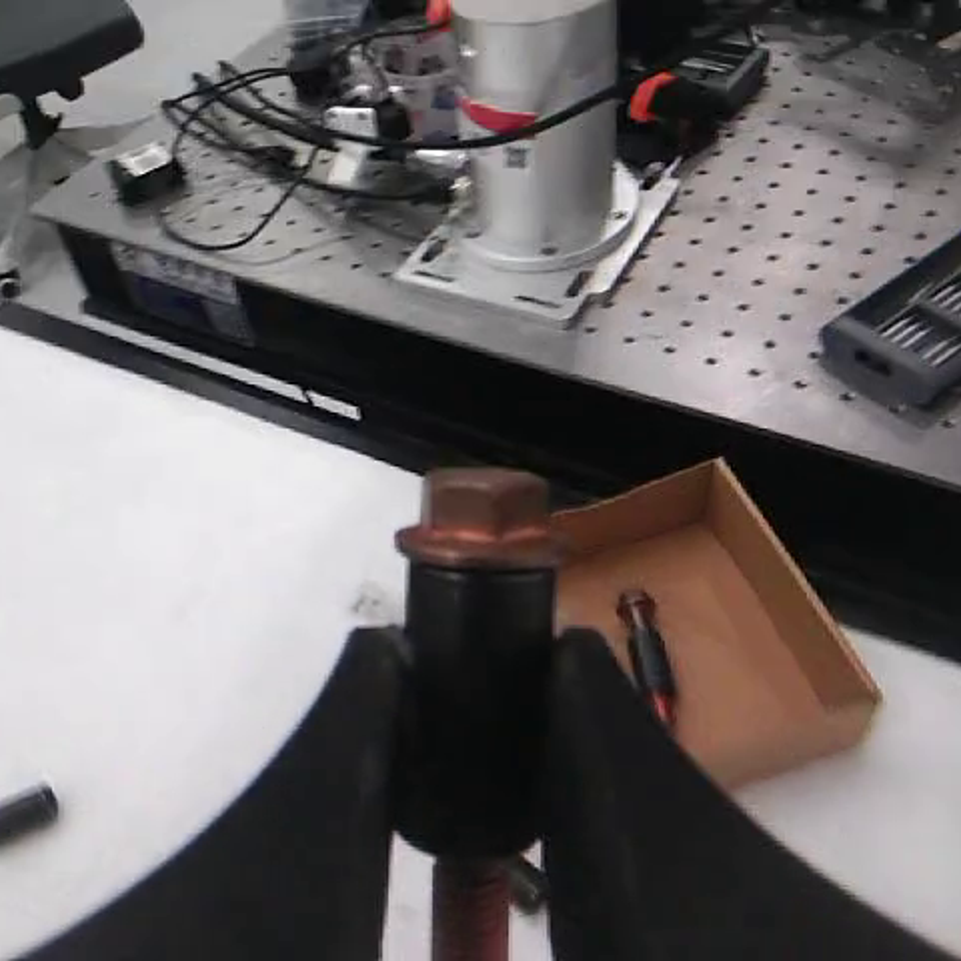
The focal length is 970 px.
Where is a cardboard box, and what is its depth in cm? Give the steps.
Location: (781, 695)
Edge pixels: (612, 499), (795, 764)
Span in the image = √((795 - 612)² + (764 - 499)²) = 322 px
True span ≈ 15.2 cm
Distance = focal length × true span / span in the image = 970 × 15.2 / 322 = 45.8 cm
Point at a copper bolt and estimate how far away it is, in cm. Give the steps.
Location: (483, 511)
Edge pixels: (421, 518), (549, 518)
Span in the image = 549 - 421 = 128 px
True span ≈ 1.6 cm
Distance = focal length × true span / span in the image = 970 × 1.6 / 128 = 12.1 cm
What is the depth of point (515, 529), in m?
0.114
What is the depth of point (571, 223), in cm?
58.1
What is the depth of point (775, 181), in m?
0.651
